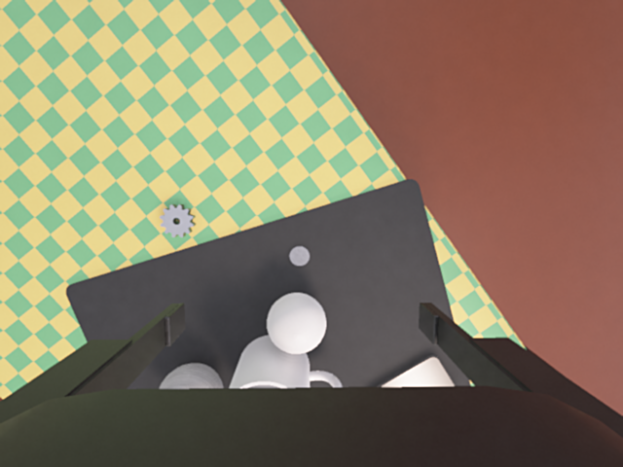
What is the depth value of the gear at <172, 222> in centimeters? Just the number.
39.2
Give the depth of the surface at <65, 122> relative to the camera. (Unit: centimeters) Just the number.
38.2
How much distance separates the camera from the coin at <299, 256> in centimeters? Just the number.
40.6
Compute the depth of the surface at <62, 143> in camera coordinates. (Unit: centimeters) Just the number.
38.6
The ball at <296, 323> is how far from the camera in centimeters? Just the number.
35.3
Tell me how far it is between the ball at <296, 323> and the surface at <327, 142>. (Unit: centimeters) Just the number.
20.4
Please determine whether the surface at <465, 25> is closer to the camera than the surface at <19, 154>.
no
